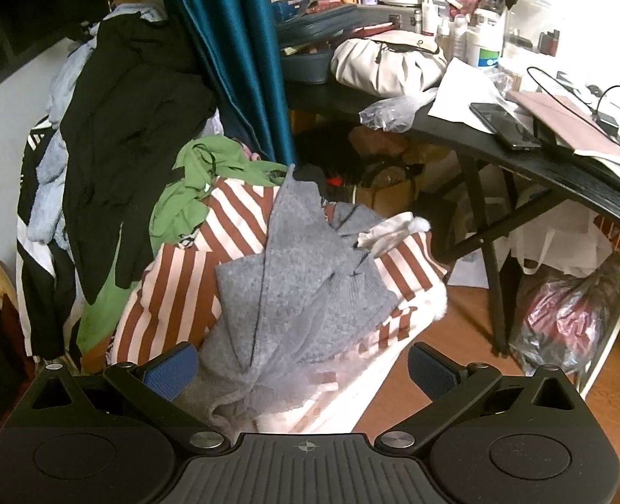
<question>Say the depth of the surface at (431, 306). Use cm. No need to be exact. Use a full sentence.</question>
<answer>Along the camera's viewing axis, the surface at (431, 306) is 51 centimeters out.</answer>
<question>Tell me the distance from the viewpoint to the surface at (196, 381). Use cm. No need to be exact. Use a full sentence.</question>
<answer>The z-distance from the camera to the surface at (196, 381) is 39 centimeters.</answer>
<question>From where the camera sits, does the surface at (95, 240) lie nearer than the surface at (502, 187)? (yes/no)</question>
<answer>yes</answer>
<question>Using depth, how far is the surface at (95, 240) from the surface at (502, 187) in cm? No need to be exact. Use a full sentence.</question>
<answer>A string stretched from the surface at (95, 240) to the surface at (502, 187) would measure 119 centimeters.</answer>
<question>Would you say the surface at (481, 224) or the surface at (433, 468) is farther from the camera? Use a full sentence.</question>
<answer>For the surface at (481, 224) versus the surface at (433, 468), the deeper object is the surface at (481, 224).</answer>
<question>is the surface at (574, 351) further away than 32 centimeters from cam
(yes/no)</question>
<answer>yes</answer>
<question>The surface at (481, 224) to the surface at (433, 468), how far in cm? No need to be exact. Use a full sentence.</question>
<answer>The surface at (433, 468) lies at a distance from the surface at (481, 224) of about 73 centimeters.</answer>
